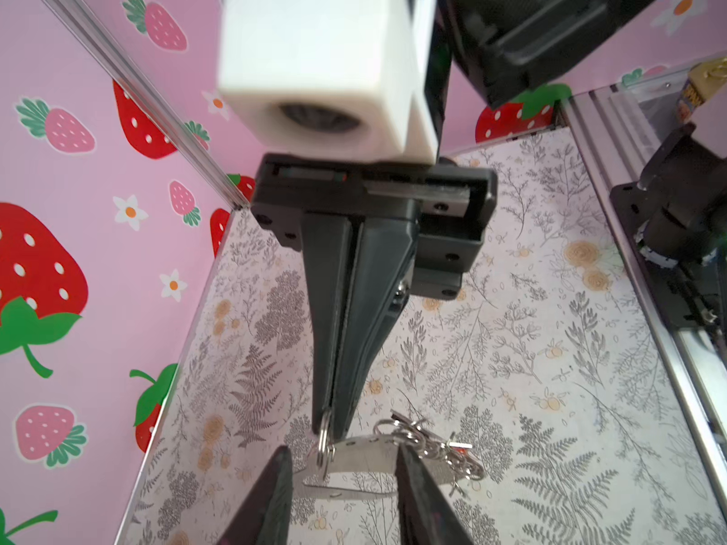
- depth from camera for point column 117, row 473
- 46.4 cm.
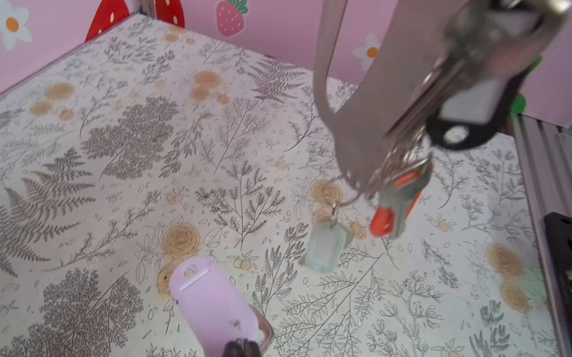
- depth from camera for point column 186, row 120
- 40.2 cm.
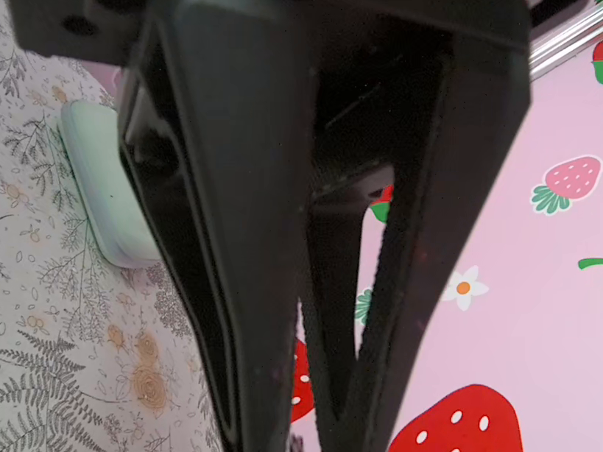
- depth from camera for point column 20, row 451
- 32.7 cm.
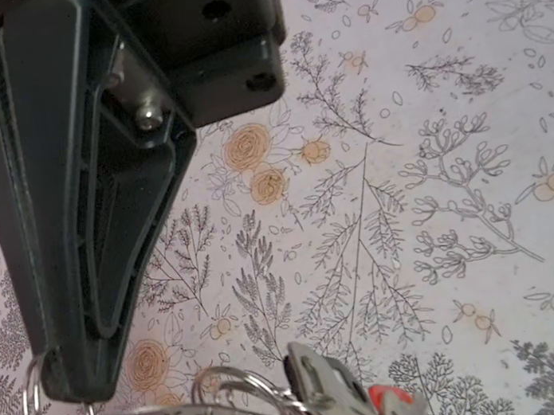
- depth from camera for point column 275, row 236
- 41.9 cm.
